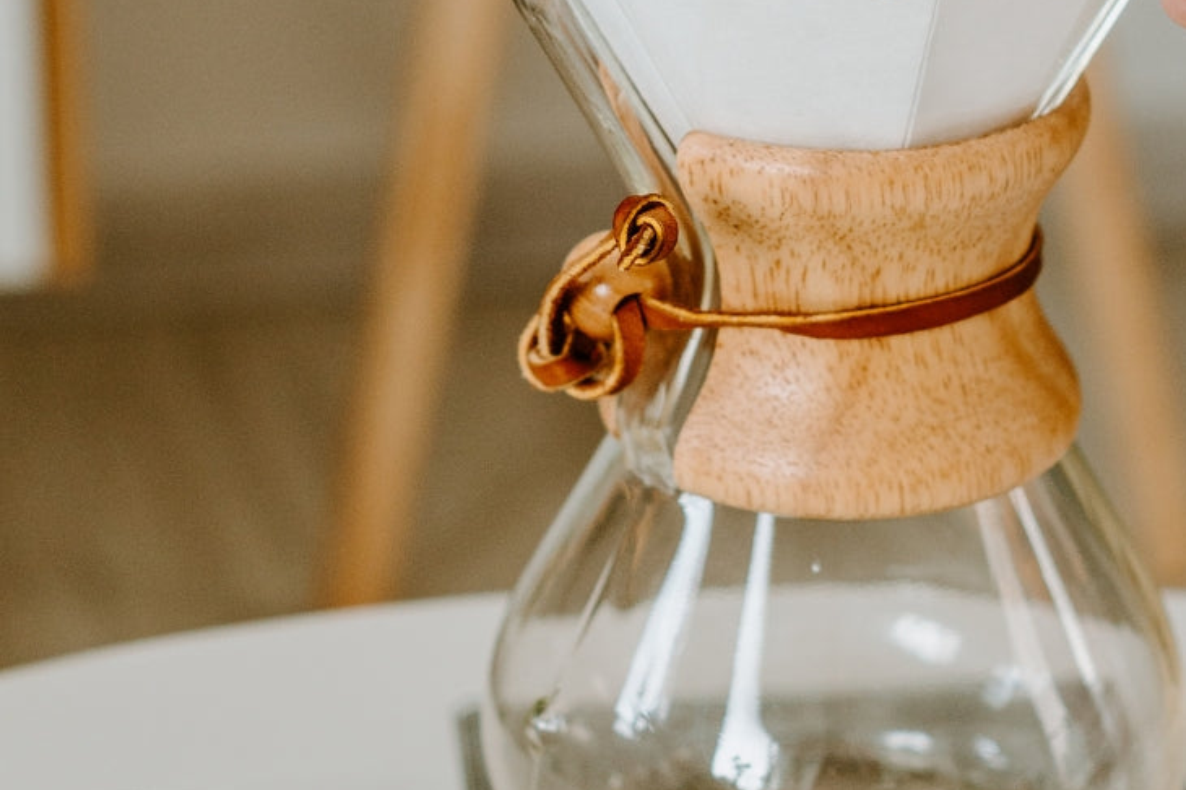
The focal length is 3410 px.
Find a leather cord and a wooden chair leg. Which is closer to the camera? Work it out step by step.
Leather cord: at (640, 303), depth ≈ 62.1 cm
Wooden chair leg: at (418, 234), depth ≈ 138.0 cm
Comparison: 62.1 < 138.0
Closer: leather cord
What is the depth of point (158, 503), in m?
1.569
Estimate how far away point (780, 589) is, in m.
0.621
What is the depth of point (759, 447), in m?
0.615
